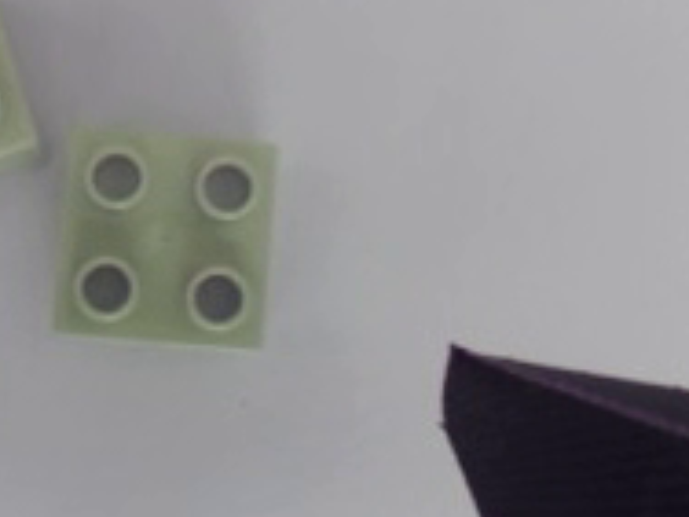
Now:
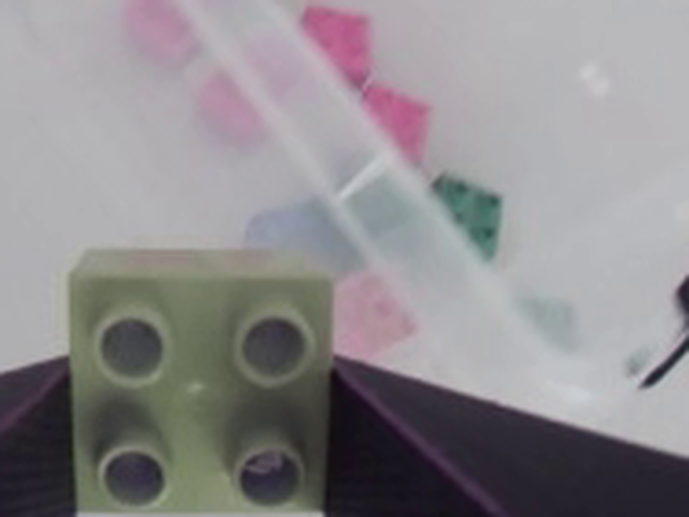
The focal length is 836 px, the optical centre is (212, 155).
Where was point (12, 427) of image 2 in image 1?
on the gripper
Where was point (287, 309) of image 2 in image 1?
moved
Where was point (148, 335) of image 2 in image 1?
moved
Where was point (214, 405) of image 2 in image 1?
moved
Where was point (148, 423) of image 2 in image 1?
moved
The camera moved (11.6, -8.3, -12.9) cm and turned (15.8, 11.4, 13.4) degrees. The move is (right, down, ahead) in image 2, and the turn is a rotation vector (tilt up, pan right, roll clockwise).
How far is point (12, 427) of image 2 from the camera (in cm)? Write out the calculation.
In image 1: it moves with the camera, so can't triangulate
Estimated depth ~ 7.1 cm
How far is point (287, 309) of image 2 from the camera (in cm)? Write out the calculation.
In image 1: it moved, so can't triangulate
Estimated depth ~ 8.9 cm
